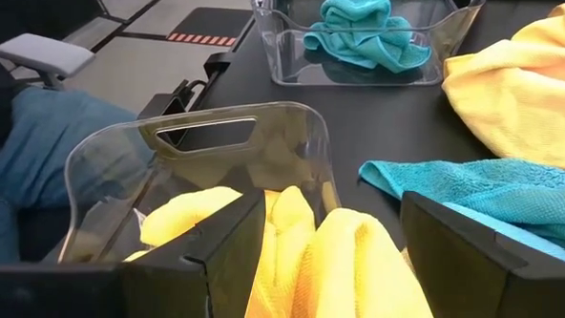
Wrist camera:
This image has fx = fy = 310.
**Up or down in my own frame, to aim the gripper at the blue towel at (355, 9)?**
Up.

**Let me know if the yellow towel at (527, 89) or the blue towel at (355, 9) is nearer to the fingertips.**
The yellow towel.

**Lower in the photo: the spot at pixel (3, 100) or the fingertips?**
The fingertips.

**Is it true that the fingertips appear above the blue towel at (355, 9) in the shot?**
No.

